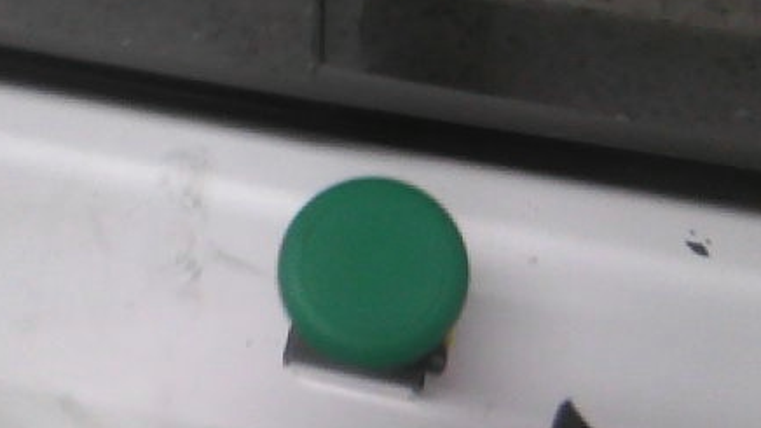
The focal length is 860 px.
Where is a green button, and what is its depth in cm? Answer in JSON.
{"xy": [376, 269], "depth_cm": 17.1}
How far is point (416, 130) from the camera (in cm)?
25.8
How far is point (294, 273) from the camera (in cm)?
17.1
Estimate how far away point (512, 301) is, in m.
0.242
